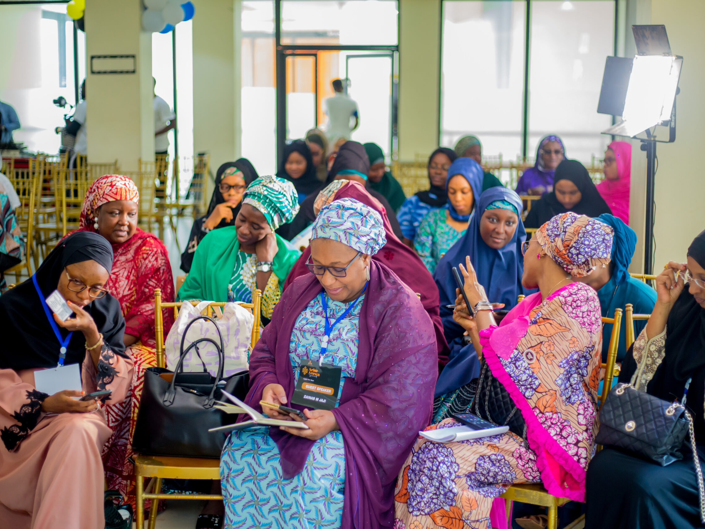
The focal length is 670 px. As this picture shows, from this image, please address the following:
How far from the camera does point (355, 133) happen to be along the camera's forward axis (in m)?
10.5

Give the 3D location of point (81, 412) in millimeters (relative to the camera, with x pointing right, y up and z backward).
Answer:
(-839, -457, -2080)

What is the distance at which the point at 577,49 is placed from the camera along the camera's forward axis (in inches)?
391

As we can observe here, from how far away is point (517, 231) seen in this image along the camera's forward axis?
313cm

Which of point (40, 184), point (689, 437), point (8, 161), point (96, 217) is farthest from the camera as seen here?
point (8, 161)

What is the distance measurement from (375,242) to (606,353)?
1.13m

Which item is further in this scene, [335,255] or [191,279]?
[191,279]

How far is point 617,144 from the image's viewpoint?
17.5 ft

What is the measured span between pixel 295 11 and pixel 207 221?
751 cm

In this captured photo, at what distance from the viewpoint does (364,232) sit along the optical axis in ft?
6.61

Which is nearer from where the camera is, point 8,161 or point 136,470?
point 136,470

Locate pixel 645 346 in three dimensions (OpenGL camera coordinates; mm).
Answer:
(886, -247, -2044)

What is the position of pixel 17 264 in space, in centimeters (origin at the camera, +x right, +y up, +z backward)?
(-245, 0, -493)

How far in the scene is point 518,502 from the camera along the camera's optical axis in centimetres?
253

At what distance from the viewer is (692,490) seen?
178 cm

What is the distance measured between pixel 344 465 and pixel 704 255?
117cm

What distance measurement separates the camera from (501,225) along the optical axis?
3025mm

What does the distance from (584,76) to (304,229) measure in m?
7.21

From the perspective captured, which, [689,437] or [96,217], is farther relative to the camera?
[96,217]

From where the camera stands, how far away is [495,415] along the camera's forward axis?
2.15 metres

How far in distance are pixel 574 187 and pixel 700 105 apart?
883 millimetres

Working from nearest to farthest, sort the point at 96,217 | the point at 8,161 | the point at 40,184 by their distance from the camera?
the point at 96,217
the point at 40,184
the point at 8,161

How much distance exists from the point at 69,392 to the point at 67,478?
0.26m
